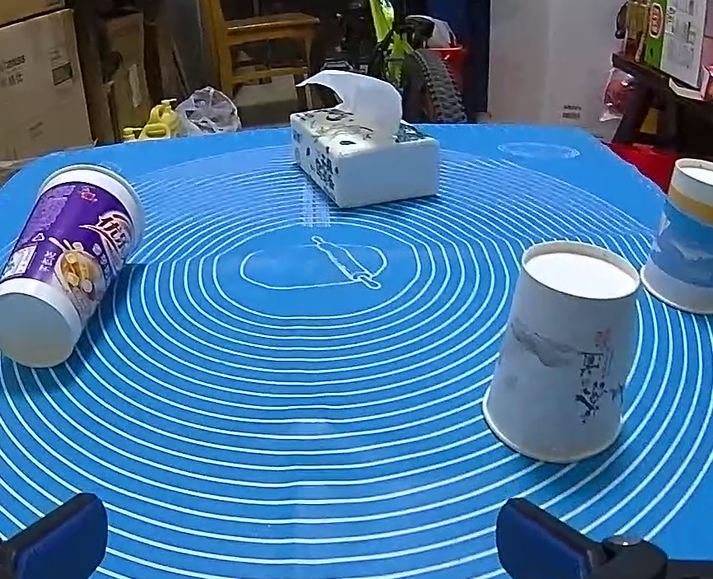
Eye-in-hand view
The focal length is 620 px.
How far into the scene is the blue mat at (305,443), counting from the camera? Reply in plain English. I'd estimate 26.4 centimetres.
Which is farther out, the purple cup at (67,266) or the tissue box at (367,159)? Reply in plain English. Farther: the tissue box
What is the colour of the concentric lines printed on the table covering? White
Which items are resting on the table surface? Three paper cups and a tissue box are resting on the mat covering the table.
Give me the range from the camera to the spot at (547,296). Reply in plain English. 23.0 centimetres, roughly.
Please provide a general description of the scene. The photograph shows a table covered with a patterned mat, on which a tissue box and several paper cups are placed, one of them lying on its side. The tips of a gripper are visible along the lower edge. The background is a cluttered area containing cardboard boxes, a wooden chair and a wheel with a thick tyre.
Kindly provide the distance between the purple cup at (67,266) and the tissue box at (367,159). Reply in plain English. Somewhere around 24.6 centimetres.
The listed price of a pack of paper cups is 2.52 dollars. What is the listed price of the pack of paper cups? 2.52 dollars
